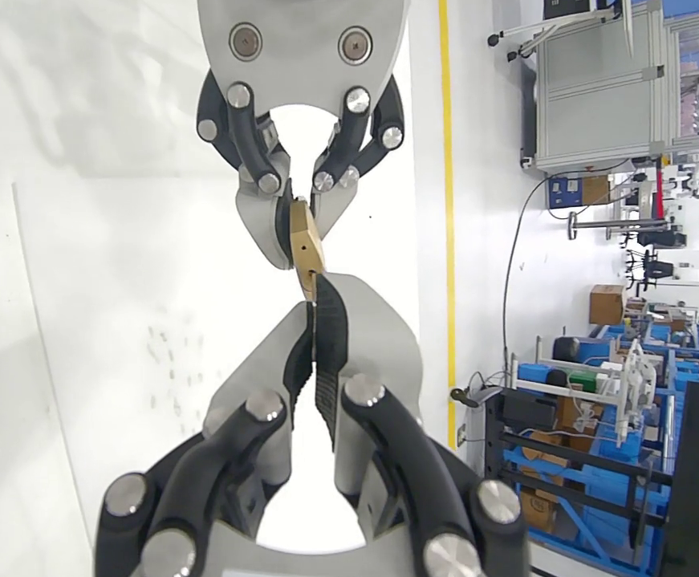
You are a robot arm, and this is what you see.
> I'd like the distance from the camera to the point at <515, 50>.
9.5 ft
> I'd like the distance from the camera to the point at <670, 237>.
19.9 ft
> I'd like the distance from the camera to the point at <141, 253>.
0.8 ft
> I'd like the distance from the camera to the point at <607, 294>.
18.3 ft
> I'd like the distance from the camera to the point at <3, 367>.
0.6 ft
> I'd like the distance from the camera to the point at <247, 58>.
0.4 ft
